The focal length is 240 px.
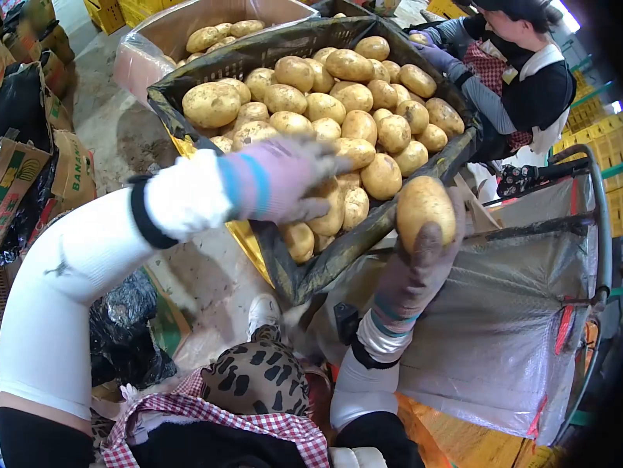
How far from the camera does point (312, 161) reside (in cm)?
23.5

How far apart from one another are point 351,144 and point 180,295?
0.632 meters

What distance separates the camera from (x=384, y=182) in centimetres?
38.7

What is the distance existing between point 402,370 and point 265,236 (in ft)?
0.985

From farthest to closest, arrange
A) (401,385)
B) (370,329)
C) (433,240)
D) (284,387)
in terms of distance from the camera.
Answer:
1. (401,385)
2. (370,329)
3. (284,387)
4. (433,240)

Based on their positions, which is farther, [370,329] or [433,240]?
[370,329]

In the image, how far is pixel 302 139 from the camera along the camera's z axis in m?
0.263

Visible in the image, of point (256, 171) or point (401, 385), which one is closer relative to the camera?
point (256, 171)

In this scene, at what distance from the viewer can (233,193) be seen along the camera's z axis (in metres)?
0.181

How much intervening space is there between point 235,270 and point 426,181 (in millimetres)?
609

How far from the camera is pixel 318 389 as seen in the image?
641mm

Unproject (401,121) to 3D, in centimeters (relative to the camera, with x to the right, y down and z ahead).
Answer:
(17.0, -20.3, 38.3)

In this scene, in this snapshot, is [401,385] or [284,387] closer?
[284,387]

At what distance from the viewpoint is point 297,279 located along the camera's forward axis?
0.935ft

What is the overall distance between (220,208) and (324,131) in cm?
27.7

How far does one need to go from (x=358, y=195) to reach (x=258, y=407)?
318 millimetres

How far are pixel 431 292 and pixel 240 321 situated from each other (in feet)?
1.990

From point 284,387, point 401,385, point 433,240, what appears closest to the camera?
point 433,240

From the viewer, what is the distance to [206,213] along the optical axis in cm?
17.2

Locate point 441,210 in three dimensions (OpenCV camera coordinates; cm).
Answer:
(12.0, -2.0, 19.6)

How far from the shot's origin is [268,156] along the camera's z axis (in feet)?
0.707

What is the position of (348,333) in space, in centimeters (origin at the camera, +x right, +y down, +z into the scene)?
(5.5, 14.0, 31.8)

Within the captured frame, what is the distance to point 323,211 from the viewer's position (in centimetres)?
27.8
